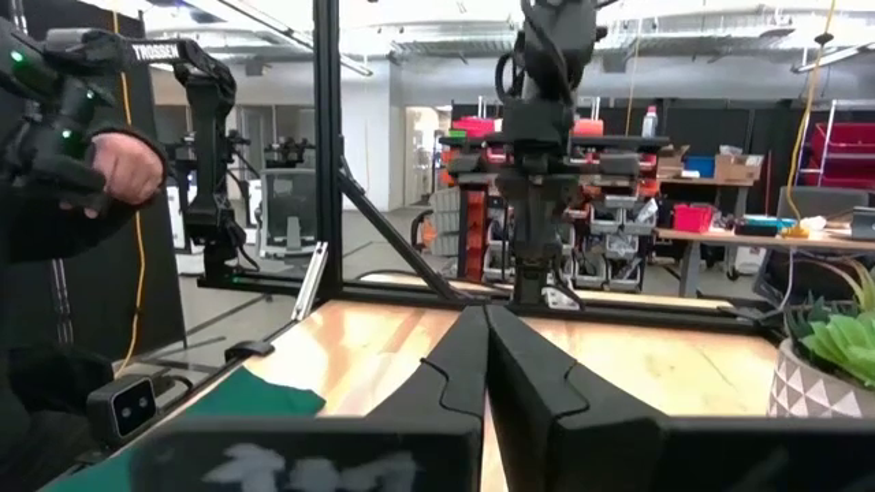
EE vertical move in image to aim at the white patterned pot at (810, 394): Down.
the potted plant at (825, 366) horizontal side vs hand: Right.
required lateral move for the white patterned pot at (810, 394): Right.
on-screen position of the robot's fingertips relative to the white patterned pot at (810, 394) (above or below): Above.
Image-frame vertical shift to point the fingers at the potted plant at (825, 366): Down.
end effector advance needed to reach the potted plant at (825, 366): 0.162 meters.
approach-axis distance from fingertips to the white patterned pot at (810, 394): 0.153 meters.
